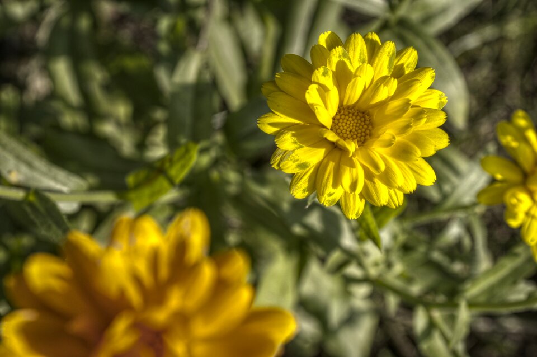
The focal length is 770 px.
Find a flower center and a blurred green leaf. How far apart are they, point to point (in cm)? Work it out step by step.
Flower center: pixel (352, 125), depth ~ 19.7 cm
Blurred green leaf: pixel (441, 69), depth ~ 27.0 cm
Difference in the image plane ~ 4.6 cm
Depth difference = 27.0 - 19.7 = 7.3 cm
Straight-line distance = sqrt(difference in the image plane**2 + depth difference**2) = sqrt(4.6**2 + 7.3**2) = 8.6 cm
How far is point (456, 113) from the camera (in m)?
0.277
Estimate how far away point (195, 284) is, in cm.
20.0
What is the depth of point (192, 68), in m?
0.277
